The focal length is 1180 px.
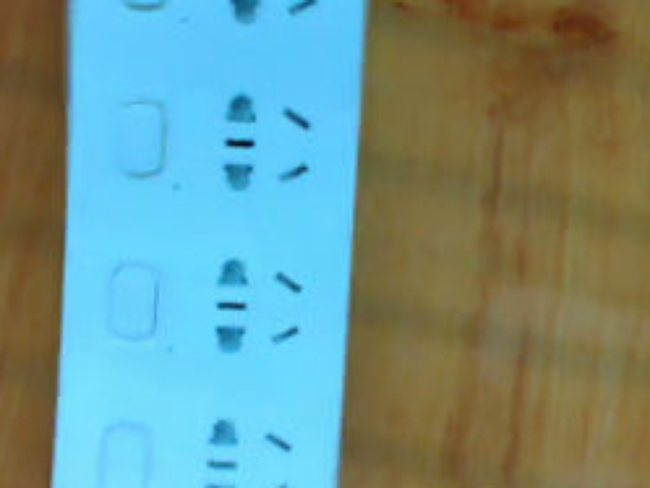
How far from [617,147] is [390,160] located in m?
0.06

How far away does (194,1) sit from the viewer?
294mm

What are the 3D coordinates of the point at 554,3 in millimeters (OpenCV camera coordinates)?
(64, -67, 328)

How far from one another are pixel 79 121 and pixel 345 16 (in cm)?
7.2

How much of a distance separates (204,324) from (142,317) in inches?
0.64

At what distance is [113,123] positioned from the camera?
29.7 cm

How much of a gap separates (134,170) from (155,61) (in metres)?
0.03

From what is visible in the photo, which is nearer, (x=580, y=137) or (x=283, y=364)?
(x=283, y=364)

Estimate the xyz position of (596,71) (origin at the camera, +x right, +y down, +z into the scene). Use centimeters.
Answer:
(7.6, -4.8, 33.1)

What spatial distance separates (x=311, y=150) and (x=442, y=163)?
0.05 m

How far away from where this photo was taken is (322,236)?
0.999 feet

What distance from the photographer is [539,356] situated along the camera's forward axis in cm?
34.1

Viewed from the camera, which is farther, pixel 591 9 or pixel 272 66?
pixel 591 9

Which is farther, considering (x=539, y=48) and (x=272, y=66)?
(x=539, y=48)

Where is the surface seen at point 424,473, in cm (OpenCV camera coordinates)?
(2.9, 6.6, 34.3)

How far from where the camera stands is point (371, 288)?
1.102 ft

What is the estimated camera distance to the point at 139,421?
306 mm

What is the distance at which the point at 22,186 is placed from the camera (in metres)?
0.33

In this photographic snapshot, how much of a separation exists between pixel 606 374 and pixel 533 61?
93 millimetres

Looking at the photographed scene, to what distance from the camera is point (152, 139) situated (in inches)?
11.71

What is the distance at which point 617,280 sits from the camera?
34.0 centimetres
